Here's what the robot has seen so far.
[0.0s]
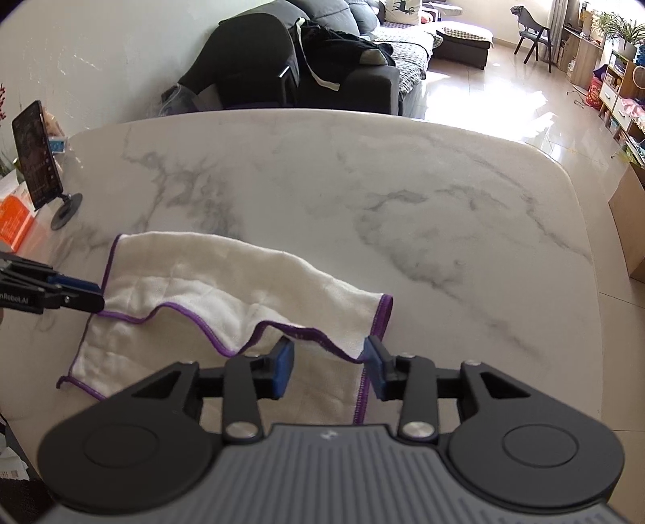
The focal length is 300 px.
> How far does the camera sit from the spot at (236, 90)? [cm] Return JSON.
{"result_cm": 100.9}
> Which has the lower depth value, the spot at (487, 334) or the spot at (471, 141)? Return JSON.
{"result": "spot at (487, 334)"}
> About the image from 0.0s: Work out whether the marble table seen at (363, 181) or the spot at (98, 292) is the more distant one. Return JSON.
{"result": "marble table seen at (363, 181)"}
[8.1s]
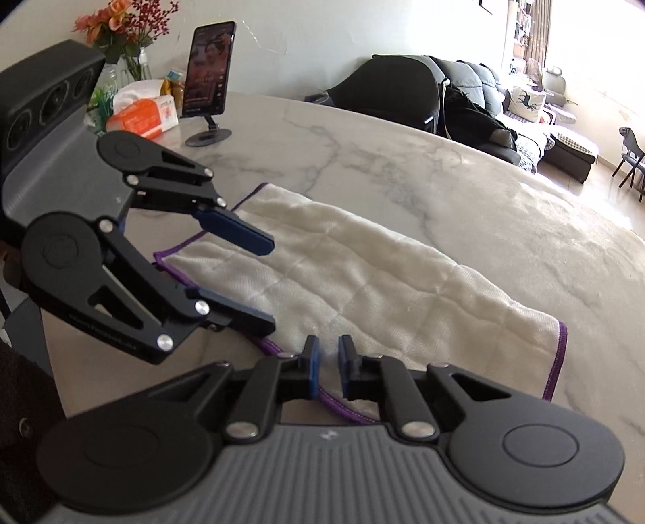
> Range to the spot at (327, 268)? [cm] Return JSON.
{"result_cm": 21.9}
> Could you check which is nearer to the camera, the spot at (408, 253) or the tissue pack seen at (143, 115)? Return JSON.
{"result": "spot at (408, 253)"}
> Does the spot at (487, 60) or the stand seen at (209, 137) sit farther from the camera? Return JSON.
{"result": "spot at (487, 60)"}
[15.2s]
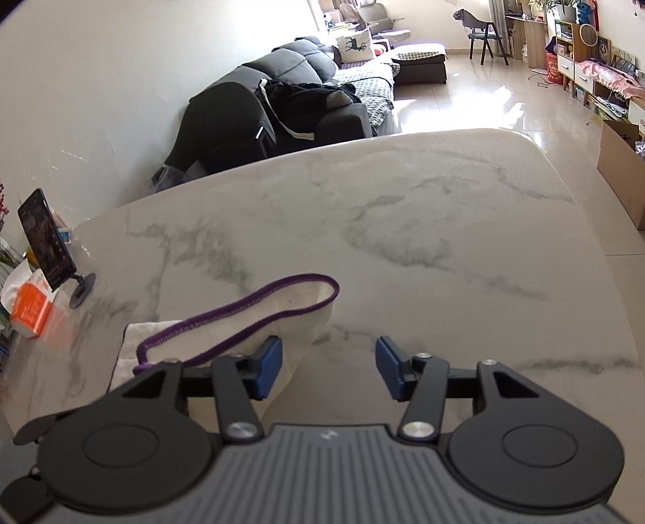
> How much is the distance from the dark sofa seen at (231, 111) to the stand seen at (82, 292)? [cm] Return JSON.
{"result_cm": 87.8}
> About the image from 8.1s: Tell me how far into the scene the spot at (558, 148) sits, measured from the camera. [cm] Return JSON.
{"result_cm": 212.8}
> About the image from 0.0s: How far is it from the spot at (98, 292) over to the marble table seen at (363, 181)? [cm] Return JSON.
{"result_cm": 28.4}
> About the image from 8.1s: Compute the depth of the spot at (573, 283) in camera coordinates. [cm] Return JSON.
{"result_cm": 21.3}
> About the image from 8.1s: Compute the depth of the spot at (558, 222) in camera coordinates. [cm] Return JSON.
{"result_cm": 28.5}
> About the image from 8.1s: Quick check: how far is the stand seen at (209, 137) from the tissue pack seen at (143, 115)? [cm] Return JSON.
{"result_cm": 16.9}
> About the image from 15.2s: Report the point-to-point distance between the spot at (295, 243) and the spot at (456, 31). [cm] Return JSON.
{"result_cm": 459.4}
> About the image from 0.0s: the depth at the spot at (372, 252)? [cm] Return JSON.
{"result_cm": 24.8}
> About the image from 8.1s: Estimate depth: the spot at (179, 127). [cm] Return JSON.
{"result_cm": 51.1}
